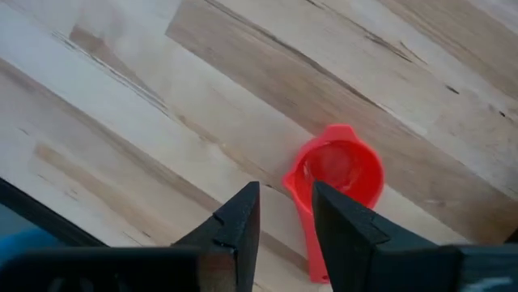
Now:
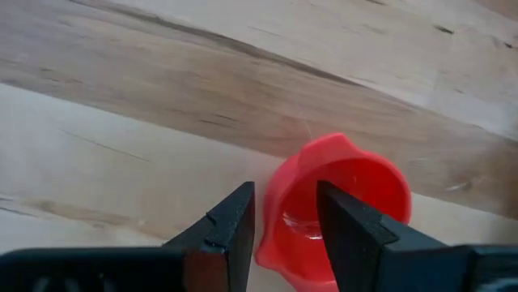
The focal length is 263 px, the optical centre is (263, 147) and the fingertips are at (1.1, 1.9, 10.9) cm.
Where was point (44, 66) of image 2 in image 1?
[209, 46]
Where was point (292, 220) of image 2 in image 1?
[308, 171]
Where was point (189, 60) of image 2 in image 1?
[283, 63]
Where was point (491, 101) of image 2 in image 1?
[477, 149]
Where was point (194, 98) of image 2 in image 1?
[278, 85]
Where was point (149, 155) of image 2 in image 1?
[242, 108]
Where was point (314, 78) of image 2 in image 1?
[352, 95]
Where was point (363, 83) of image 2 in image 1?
[384, 107]
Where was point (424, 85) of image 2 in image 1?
[426, 121]
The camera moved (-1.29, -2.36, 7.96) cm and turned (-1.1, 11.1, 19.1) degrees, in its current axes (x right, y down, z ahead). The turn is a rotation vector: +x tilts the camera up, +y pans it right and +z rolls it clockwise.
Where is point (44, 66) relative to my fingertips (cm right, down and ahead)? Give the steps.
Match in image 1: (209, 46)
Lens distortion: small
Corrected for the turn = (209, 46) rotated by (1.1, -11.1, -19.1) degrees = (119, 67)
Parallax in x = 119 - 44 = 75 px
Pixels from centre = 119 - 263 = -144 px
Depth = (focal length × move right - pixels from centre × move ahead) / parallax = (263 × (-1.29) - (-144) × 7.96) / 75 = (-339.27 - (-1146.24)) / 75 = 806.97 / 75 = 10.8 cm
Right of the camera ≈ -9.2 cm
Down from the camera ≈ -3.3 cm
From the fingertips = (right, down, depth) - fingertips = (-9.2, -3.3, 10.8) - (1.1, 1.9, 10.9) = (-10.3, -5.2, -0.1) cm
Between the fingers? no
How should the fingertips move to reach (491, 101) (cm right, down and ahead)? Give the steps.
Match in image 1: (477, 149)
Lens distortion: small
Corrected for the turn = (477, 149) rotated by (1.1, -11.1, -19.1) degrees = (394, 90)
Parallax in x = 394 - 491 = -97 px
Pixels from centre = 394 - 263 = 131 px
Depth = (focal length × move right - pixels from centre × move ahead) / parallax = (263 × (-1.29) - 131 × 7.96) / (-97) = (-339.27 - 1042.76) / (-97) = -1382.03 / (-97) = 14.2 cm
Right of the camera ≈ 12.5 cm
Down from the camera ≈ -2.5 cm
From the fingertips = (right, down, depth) - fingertips = (12.5, -2.5, 14.2) - (1.1, 1.9, 10.9) = (11.4, -4.4, 3.3) cm
Between the fingers? no
